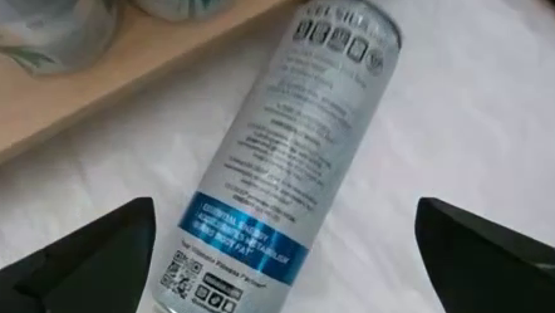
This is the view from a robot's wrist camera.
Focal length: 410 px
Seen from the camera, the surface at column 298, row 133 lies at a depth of 166 mm.
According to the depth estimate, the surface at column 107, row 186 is 205 mm from the camera.
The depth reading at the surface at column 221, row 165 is 168 mm.
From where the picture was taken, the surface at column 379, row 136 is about 230 mm away.
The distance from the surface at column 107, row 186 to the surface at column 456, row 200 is 188 mm.
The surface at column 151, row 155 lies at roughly 211 mm from the camera.
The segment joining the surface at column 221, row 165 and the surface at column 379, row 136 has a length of 102 mm.
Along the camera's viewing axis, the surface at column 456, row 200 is 229 mm out.
